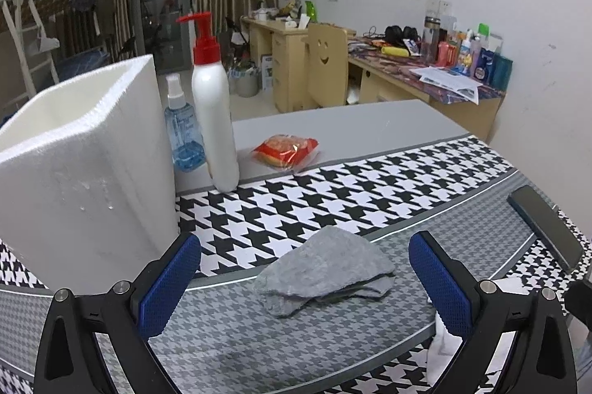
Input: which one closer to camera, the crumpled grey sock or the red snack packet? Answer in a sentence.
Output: Pretty sure it's the crumpled grey sock.
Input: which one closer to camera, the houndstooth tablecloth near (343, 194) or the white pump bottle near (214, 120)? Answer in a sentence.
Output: Pretty sure it's the white pump bottle.
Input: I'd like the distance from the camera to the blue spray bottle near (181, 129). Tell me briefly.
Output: 29.4 cm, roughly.
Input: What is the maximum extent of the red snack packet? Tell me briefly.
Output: 7.8 cm.
